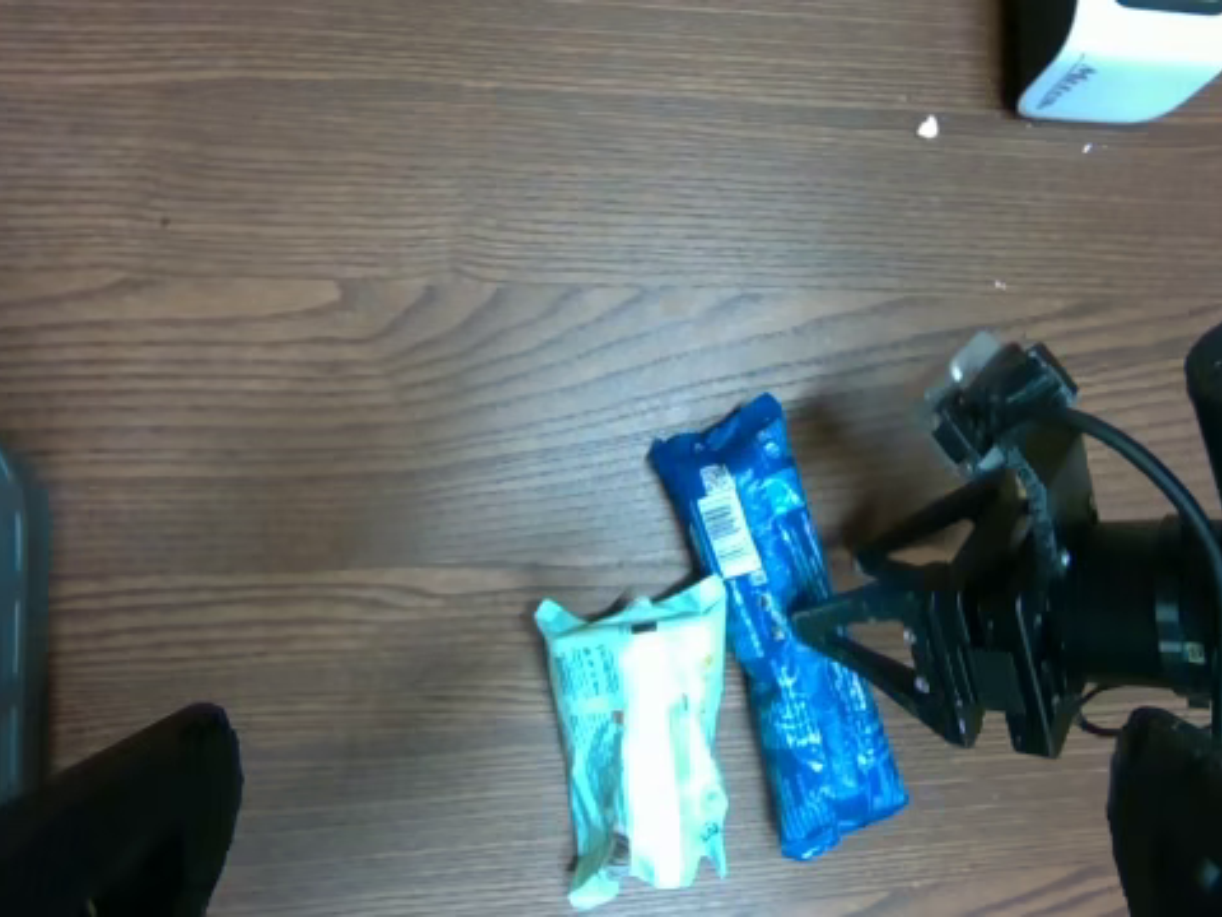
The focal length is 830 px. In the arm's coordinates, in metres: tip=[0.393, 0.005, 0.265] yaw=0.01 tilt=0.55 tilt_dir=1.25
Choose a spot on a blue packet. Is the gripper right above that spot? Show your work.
Blue packet: at (729, 475)
Where the gripper would land: (536, 576)
Gap right in the image ≈ 0.078 m
Gap up in the image ≈ 0.044 m
Image right, in the arm's axes = (cos(yaw), sin(yaw)) = (cos(0.01), sin(0.01)) = (1.000, 0.010)
Image up, in the arm's axes = (-sin(yaw), cos(yaw)) = (-0.010, 1.000)
Move = gap right × image right + gap up × image up = 0.078 × (1.000, 0.010) + 0.044 × (-0.010, 1.000) = (0.078, 0.045) m
New position = tip + move = (0.393, 0.005) + (0.078, 0.045) = (0.471, 0.050) m
Distance to move = √(0.078² + 0.045²) = 0.090 m
Lined up (within 0.02 m)? 0.090 ≥ 0.02, so no
